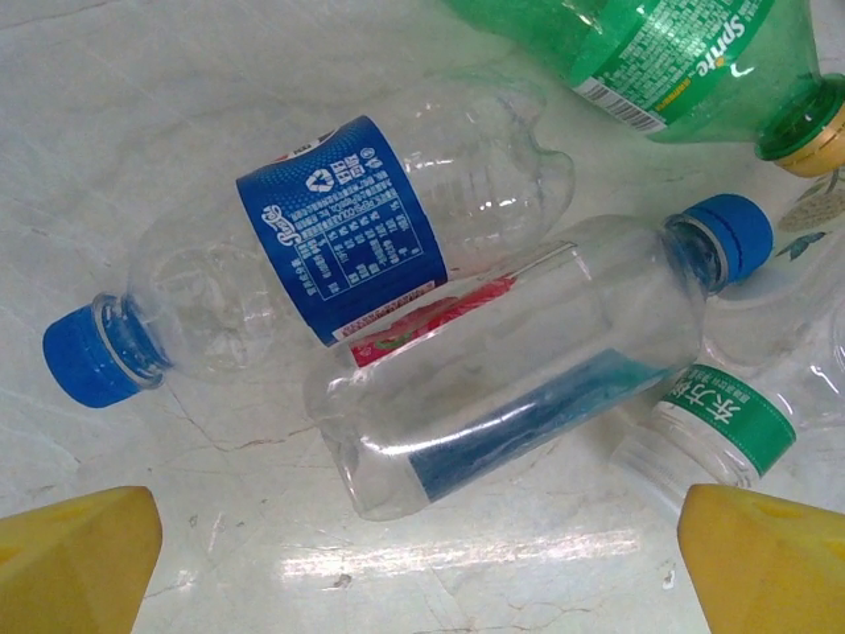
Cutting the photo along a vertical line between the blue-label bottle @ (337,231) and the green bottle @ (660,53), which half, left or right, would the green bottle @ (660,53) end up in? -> right
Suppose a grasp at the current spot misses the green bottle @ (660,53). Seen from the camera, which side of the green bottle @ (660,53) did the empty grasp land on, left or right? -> left
